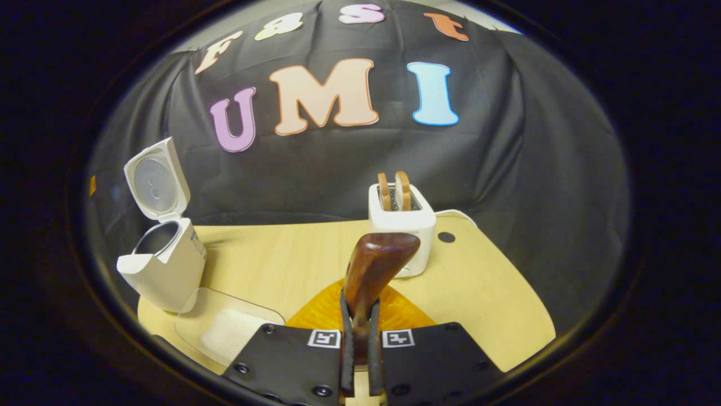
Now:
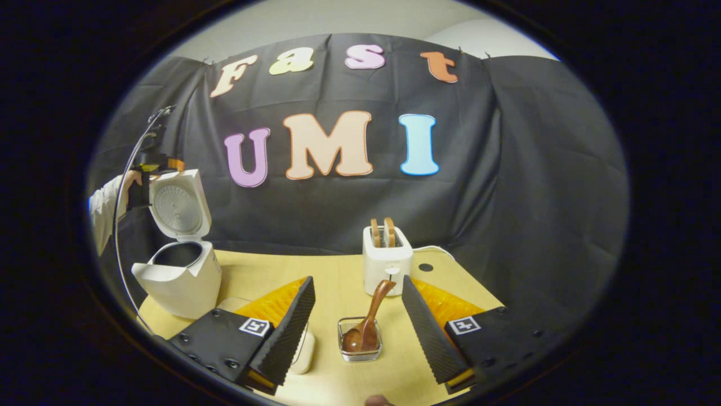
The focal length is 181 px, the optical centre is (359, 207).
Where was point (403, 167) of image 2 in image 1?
[416, 115]
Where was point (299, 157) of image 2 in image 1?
[289, 110]
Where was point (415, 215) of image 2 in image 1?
[433, 171]
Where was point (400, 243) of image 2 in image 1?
[417, 206]
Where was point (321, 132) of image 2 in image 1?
[314, 81]
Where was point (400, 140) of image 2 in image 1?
[410, 87]
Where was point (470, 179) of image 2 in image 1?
[493, 135]
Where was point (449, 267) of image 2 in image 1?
[472, 237]
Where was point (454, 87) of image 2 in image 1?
[467, 45]
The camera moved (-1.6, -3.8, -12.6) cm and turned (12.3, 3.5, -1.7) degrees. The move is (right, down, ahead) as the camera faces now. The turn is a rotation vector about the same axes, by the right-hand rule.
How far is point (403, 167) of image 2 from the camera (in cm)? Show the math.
In image 1: (416, 115)
Lens distortion: too large to triangulate
Depth by eye ~ 73.7 cm
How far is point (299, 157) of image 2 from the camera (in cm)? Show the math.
In image 1: (289, 110)
Lens distortion: too large to triangulate
Depth by eye ~ 70.7 cm
